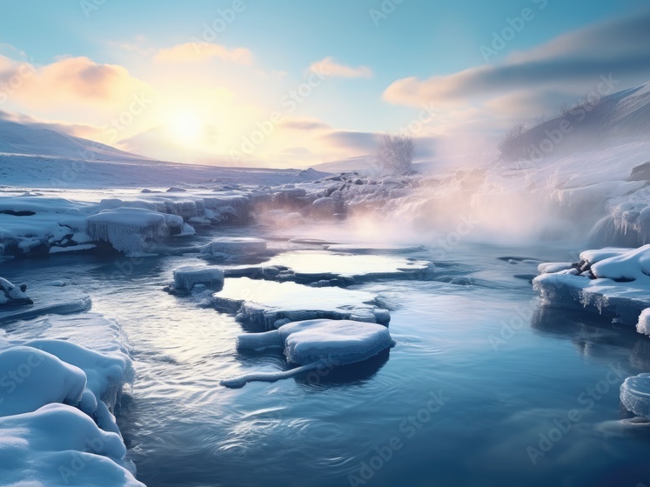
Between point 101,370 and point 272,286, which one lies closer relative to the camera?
point 101,370

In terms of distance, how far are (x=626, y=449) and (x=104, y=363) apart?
773 cm

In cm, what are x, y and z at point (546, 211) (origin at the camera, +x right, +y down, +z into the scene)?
(1296, -185, 2695)

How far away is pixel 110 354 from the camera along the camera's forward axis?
7.54 m

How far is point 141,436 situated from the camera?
22.8 feet

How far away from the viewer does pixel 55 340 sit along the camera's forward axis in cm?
698

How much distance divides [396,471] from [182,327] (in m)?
7.09

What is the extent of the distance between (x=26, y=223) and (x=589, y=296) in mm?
23712

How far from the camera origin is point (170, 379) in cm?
883

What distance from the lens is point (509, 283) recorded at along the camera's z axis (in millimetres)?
16698

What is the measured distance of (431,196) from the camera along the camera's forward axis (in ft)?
124

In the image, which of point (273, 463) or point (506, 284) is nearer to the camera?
point (273, 463)

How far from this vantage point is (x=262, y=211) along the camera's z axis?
47131 mm

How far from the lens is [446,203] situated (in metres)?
34.2

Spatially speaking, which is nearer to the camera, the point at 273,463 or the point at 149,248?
the point at 273,463

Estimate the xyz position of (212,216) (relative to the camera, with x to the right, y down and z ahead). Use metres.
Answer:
(-9.14, -2.15, 37.81)

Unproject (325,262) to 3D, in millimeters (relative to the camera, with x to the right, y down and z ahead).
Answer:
(36, 801, 19782)

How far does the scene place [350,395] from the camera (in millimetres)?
8448

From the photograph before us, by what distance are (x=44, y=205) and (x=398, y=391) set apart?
78.3 feet

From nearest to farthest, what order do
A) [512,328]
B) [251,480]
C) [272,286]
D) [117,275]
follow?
[251,480], [512,328], [272,286], [117,275]

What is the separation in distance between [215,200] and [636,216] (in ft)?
100

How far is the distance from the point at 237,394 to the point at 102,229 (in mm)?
17652

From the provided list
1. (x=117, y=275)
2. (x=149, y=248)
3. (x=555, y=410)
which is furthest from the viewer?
(x=149, y=248)
